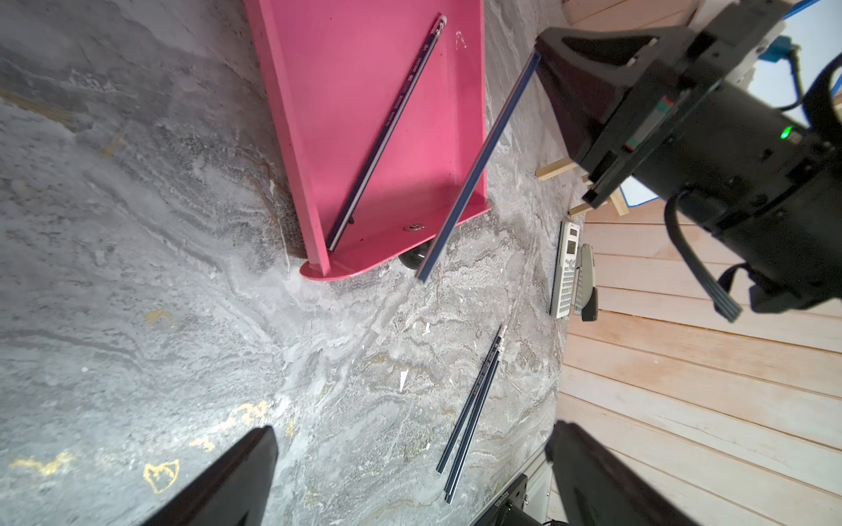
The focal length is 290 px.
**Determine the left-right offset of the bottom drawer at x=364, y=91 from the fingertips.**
left 31 mm

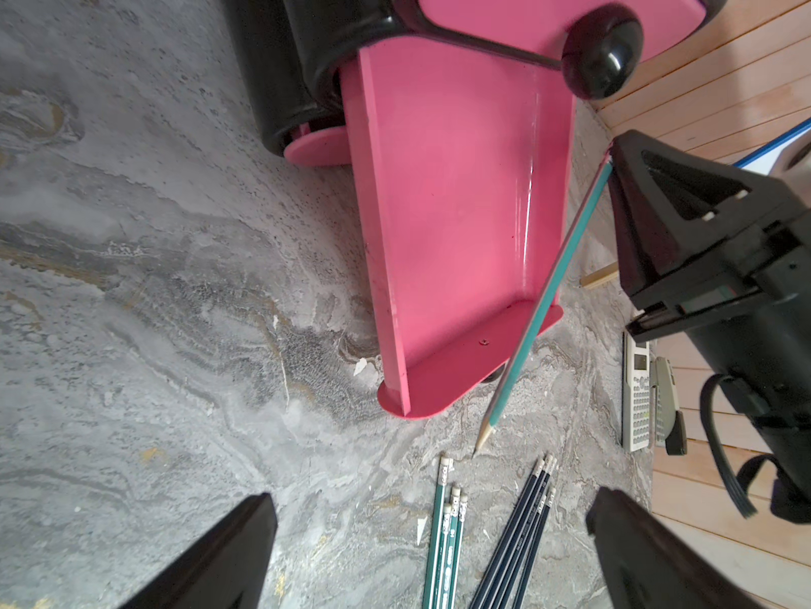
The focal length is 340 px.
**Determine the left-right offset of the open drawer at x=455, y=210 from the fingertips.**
right 14 mm

